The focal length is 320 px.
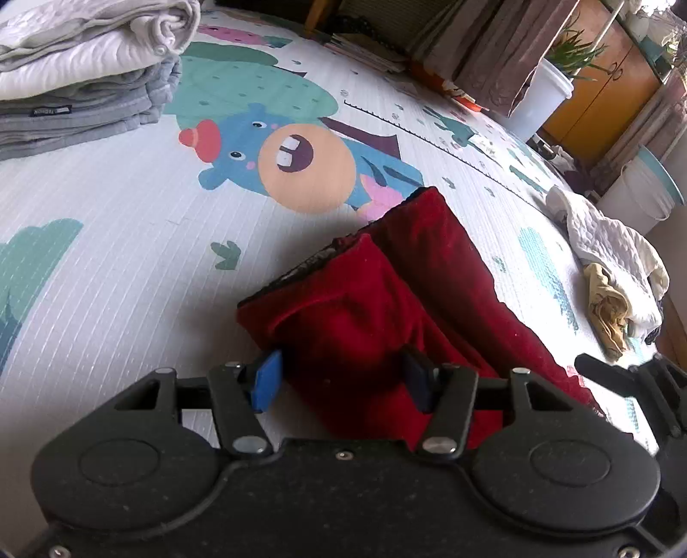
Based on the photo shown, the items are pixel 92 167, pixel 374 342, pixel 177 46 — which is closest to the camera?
pixel 374 342

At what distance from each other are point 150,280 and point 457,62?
93.6cm

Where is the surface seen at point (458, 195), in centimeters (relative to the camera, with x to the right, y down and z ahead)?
(15.4, -11.3, 40.5)

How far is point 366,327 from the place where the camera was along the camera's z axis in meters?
0.14

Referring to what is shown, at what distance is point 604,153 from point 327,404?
82.32 inches

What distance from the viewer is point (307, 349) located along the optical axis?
132 mm

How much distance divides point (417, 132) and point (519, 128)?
88.9 cm

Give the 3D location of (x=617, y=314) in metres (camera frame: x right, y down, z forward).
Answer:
(0.428, 0.056, 0.363)

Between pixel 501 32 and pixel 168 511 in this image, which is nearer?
pixel 168 511

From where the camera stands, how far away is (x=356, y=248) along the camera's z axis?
0.15m

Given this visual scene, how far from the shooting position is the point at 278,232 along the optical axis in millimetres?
227

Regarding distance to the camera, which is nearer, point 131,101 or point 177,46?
point 177,46

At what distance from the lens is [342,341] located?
13.1 centimetres

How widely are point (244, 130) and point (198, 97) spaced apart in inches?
3.52

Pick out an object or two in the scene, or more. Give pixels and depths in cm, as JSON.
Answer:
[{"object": "red trousers", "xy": [387, 309], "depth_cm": 14.6}, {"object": "cartoon mat", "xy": [129, 223], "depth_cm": 17.6}]

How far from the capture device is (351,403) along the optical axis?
133mm

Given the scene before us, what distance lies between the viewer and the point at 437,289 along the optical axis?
0.17 m

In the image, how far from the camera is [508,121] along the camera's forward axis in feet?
3.44
